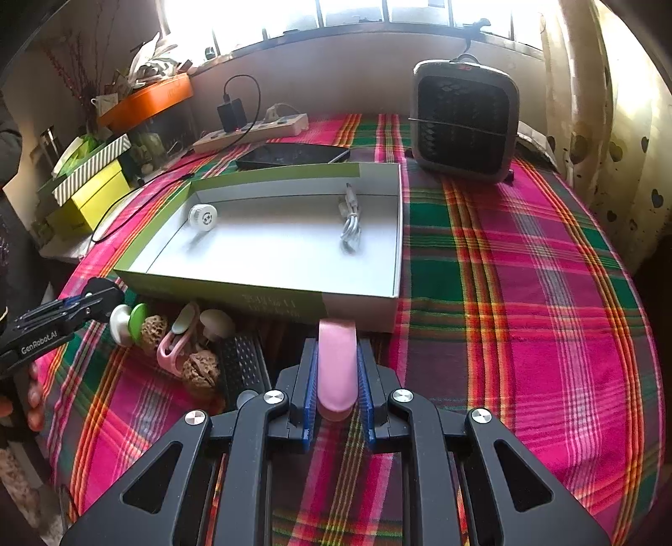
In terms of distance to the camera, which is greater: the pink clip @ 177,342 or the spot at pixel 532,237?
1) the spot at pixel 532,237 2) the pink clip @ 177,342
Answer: 1)
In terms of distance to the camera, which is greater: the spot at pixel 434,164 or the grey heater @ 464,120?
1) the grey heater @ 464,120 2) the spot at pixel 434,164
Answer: 2)
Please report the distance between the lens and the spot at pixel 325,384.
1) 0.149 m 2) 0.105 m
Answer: 2)
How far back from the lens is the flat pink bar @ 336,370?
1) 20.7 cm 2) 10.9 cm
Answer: 2)
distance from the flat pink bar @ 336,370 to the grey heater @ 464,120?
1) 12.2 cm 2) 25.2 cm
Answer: 2)
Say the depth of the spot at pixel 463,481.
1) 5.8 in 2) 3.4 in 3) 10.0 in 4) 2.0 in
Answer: 4)
